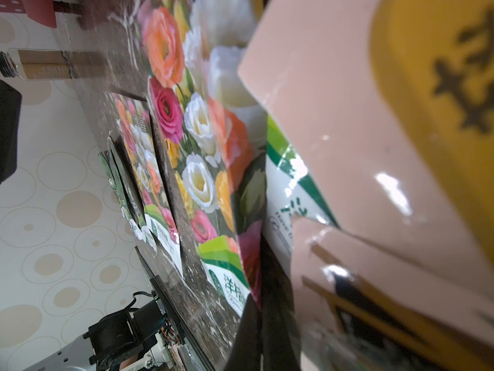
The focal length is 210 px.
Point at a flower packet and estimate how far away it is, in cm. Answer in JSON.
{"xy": [134, 124], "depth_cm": 19.0}
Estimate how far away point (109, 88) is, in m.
0.23
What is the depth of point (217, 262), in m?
0.14
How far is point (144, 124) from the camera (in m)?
0.17
